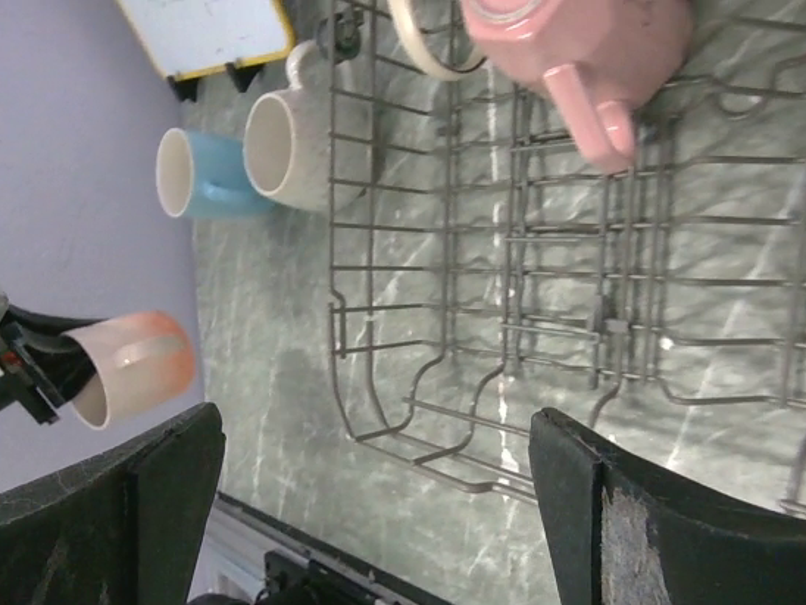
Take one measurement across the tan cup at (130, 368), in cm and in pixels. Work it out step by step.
True span ≈ 8.1 cm
Edges: (117, 319), (142, 411)
Span in pixels = sqrt((142 - 117)^2 + (411 - 319)^2) = 95 px
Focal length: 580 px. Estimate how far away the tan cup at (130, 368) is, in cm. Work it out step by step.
Depth = focal length * true span / span in pixels = 580 * 8.1 / 95 = 49.5 cm
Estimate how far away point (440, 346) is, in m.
0.455
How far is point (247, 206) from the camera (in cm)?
56.0
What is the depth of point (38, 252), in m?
0.682
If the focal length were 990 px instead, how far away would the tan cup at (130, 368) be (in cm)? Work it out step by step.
Depth = focal length * true span / span in pixels = 990 * 8.1 / 95 = 84.4 cm
